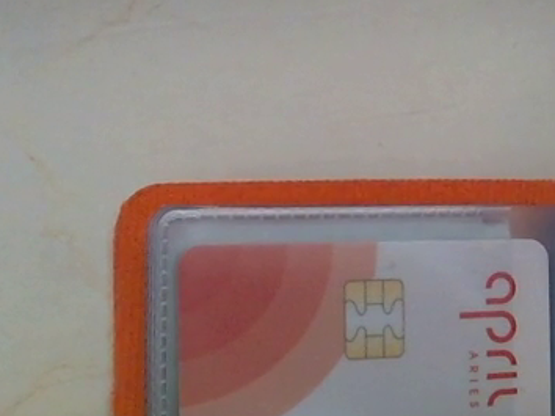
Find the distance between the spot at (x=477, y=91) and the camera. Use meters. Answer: Roughly 0.102 m.
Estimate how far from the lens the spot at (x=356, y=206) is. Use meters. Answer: It's roughly 0.098 m from the lens.
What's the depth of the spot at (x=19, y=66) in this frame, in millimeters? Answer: Roughly 100 mm.
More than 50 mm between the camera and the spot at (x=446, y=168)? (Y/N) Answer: Y
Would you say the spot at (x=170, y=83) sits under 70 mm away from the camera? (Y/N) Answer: N
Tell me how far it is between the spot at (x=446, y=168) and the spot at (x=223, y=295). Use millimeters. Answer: It comes to 42 mm.
